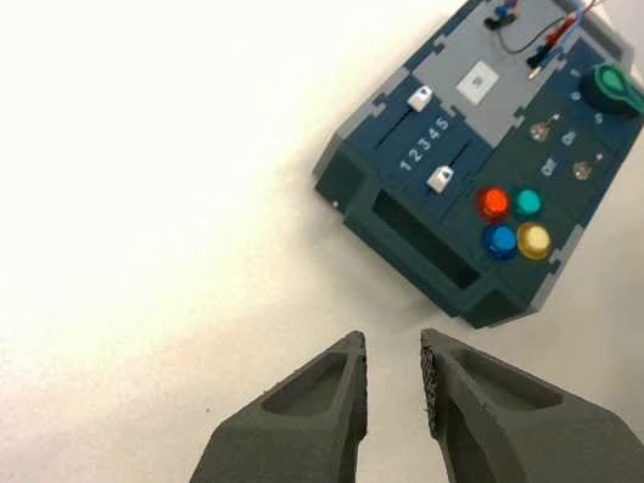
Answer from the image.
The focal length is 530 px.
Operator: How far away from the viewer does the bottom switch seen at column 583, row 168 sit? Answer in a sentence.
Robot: The camera is separated from the bottom switch seen at column 583, row 168 by 480 millimeters.
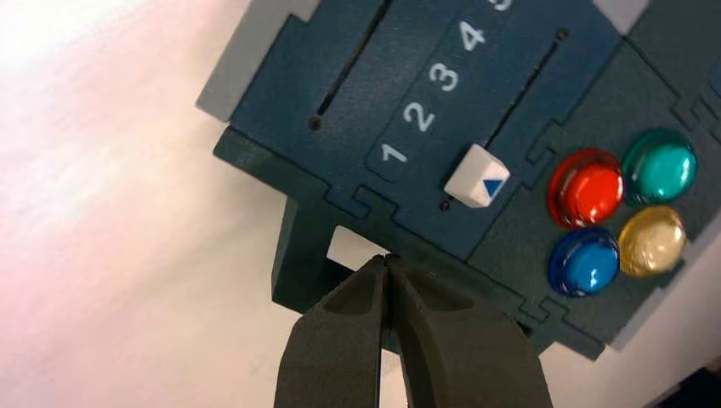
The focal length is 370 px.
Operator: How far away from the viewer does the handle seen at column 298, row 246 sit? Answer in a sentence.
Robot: The camera is separated from the handle seen at column 298, row 246 by 128 millimeters.
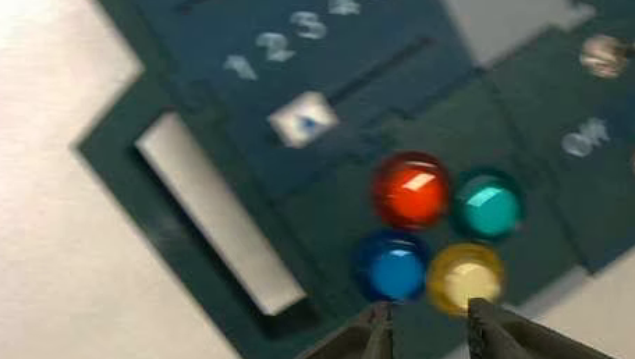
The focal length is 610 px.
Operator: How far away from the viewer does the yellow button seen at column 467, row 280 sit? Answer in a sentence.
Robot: The camera is separated from the yellow button seen at column 467, row 280 by 242 millimeters.
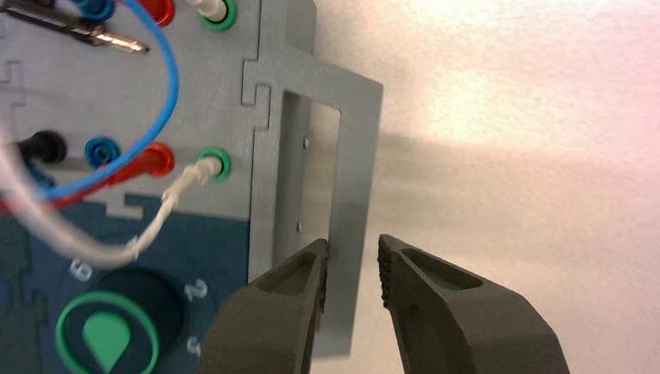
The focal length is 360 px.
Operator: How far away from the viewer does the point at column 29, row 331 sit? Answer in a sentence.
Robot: The camera is separated from the point at column 29, row 331 by 170 millimeters.
